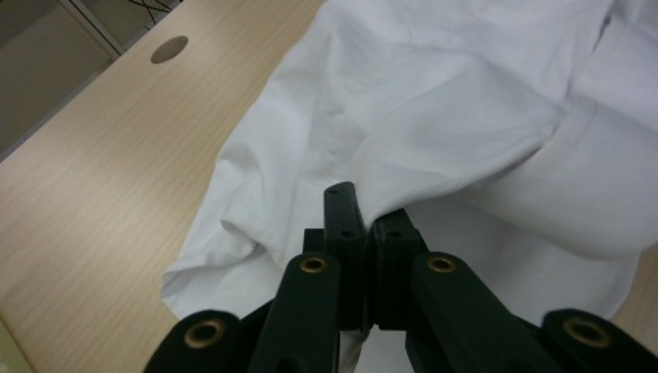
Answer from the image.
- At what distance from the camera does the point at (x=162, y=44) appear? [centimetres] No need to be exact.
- about 40 cm
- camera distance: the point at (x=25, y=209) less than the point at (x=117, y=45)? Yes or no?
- yes
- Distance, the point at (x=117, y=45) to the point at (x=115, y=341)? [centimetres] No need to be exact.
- about 159 cm
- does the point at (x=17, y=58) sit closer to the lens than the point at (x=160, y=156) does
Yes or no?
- no
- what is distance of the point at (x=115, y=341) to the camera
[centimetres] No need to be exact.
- about 19 cm
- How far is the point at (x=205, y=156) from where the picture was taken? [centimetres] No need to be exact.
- about 25 cm
